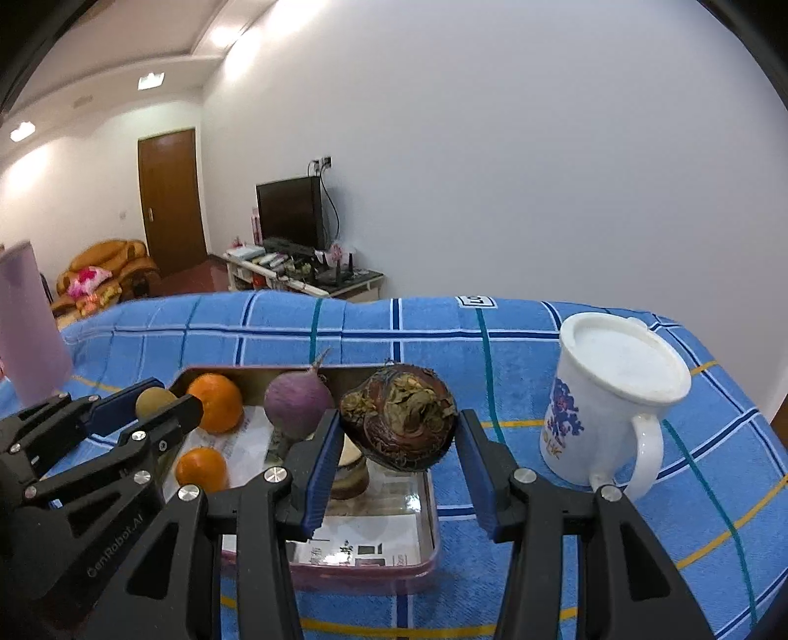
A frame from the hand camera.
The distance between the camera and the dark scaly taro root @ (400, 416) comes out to 4 inches.
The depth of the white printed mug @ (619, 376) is 5 inches.
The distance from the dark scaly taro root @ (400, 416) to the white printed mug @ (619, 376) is 5 inches.
